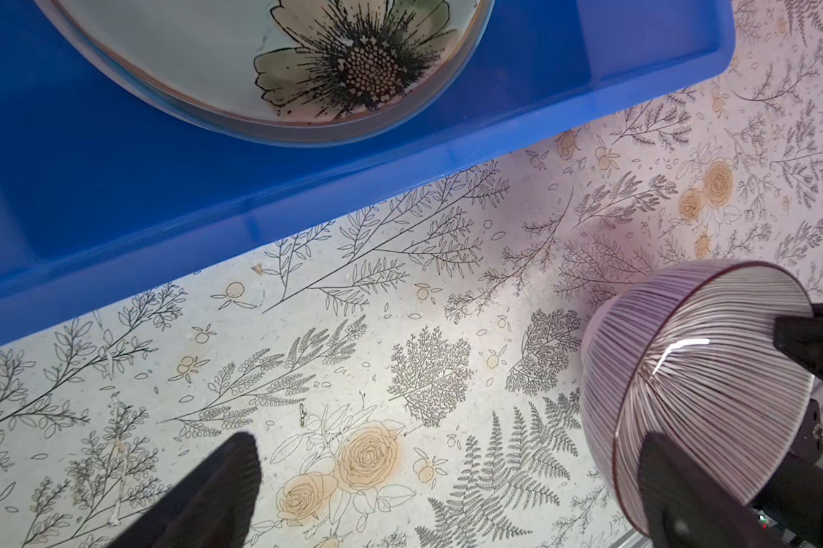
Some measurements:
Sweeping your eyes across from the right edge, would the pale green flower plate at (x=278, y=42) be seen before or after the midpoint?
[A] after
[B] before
[A]
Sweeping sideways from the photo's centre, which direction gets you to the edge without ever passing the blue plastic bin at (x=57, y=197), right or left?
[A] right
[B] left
[A]
